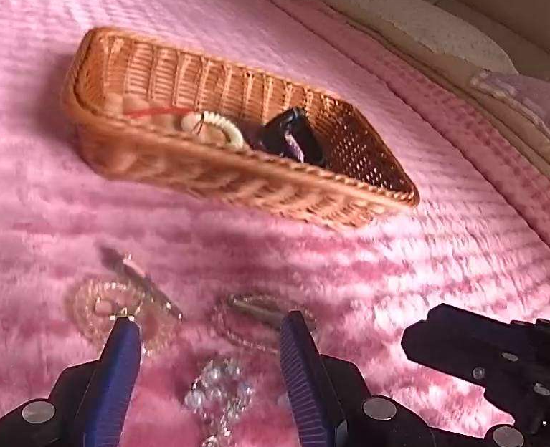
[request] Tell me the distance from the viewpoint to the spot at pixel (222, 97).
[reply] 43 centimeters.
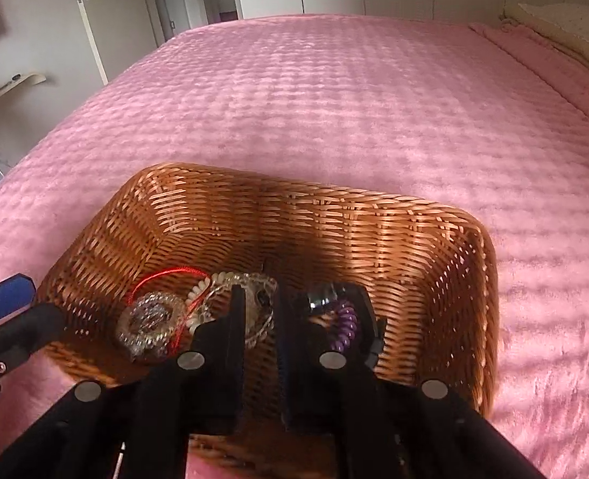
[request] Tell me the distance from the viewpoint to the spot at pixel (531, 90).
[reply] 51 centimeters.
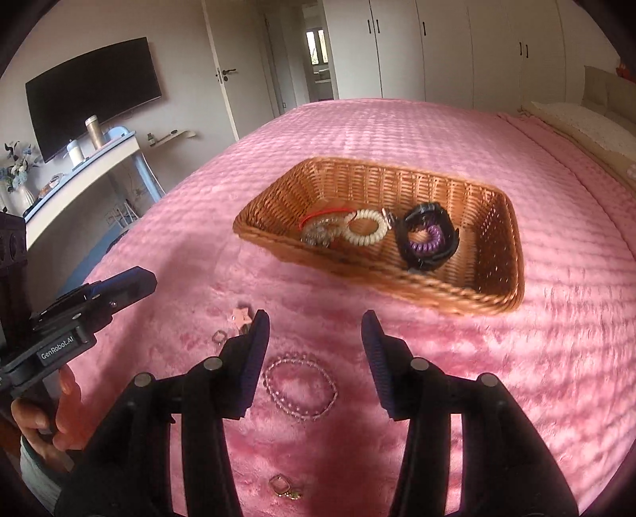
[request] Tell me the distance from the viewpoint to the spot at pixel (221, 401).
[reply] 7 centimeters.
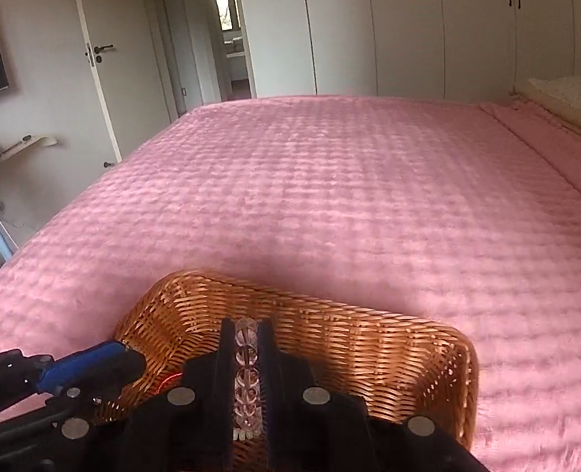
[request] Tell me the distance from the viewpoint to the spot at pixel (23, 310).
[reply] 36 centimeters.
